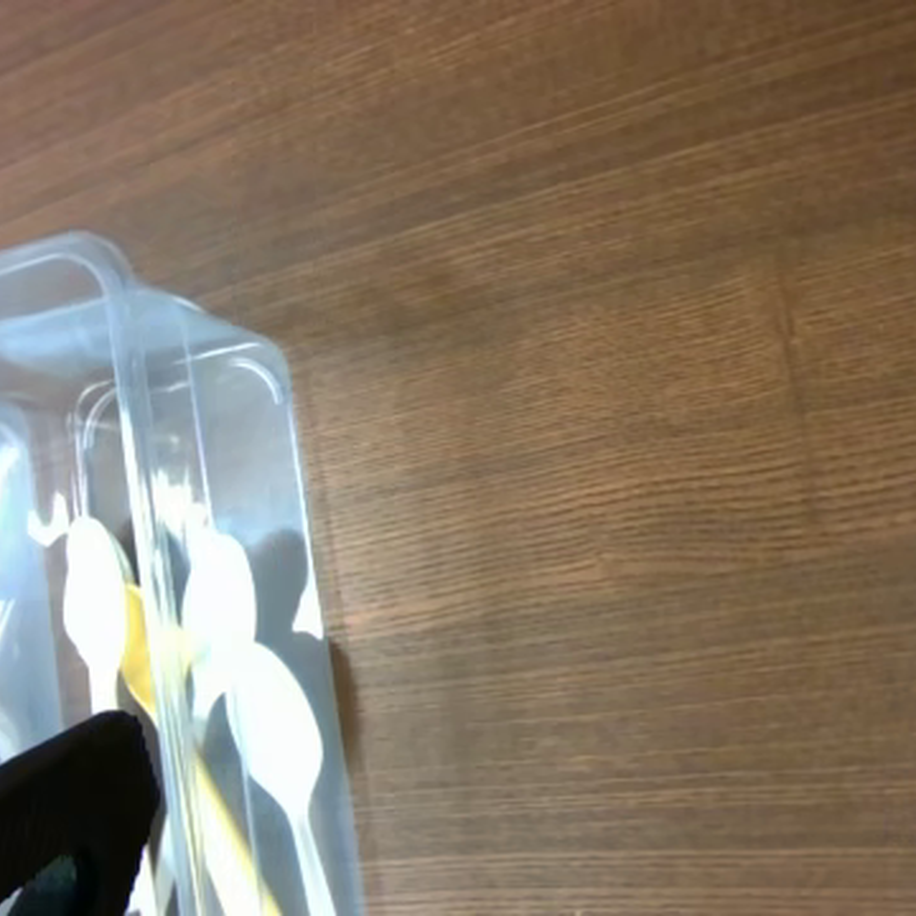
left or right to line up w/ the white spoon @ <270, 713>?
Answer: left
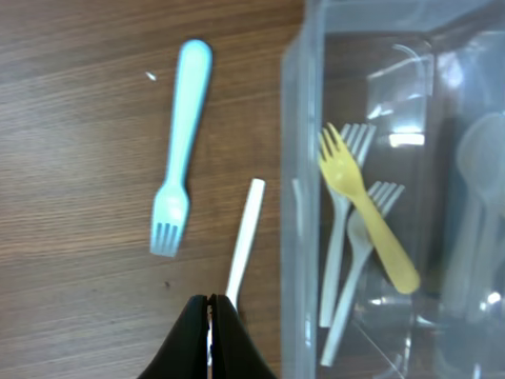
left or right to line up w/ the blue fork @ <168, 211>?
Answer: left
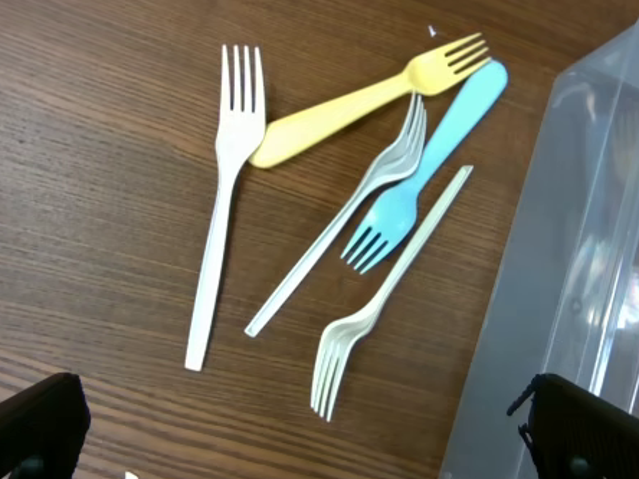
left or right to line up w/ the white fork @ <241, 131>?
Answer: left
